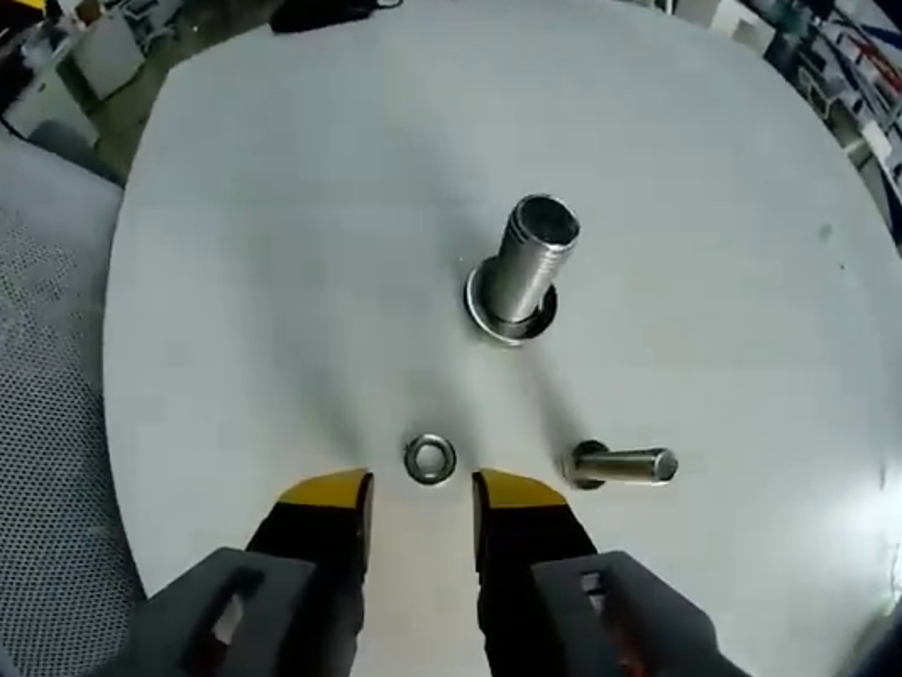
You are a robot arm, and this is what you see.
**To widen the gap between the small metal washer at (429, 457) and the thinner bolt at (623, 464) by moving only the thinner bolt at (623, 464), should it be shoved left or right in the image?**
Right.

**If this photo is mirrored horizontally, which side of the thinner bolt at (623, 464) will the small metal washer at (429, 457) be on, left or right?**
Right.

